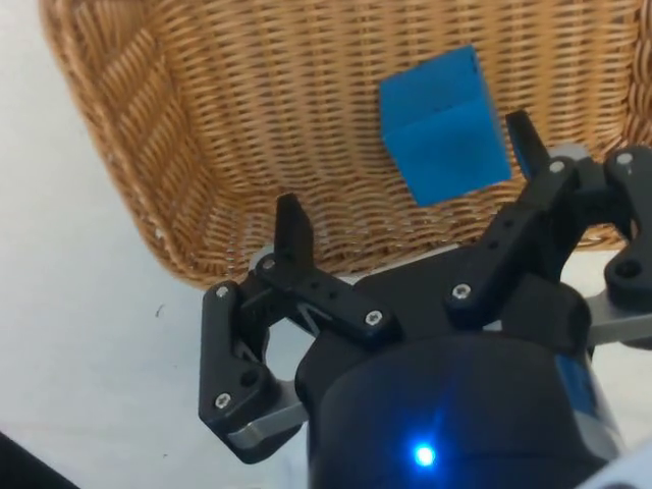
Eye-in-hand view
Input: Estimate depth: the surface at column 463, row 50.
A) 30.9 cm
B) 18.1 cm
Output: A)
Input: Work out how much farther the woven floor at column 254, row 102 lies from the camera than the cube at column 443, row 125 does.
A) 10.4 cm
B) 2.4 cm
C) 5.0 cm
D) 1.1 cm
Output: C)
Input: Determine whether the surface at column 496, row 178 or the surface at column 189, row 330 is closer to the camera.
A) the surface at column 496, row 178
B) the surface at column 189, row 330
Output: A)
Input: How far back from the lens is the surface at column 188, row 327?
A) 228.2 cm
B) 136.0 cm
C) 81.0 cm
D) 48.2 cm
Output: D)
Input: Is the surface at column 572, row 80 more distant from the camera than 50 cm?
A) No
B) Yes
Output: A)
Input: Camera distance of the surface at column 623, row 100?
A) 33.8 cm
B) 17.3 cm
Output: A)
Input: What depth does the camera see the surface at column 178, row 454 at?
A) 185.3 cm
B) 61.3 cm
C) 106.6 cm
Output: B)
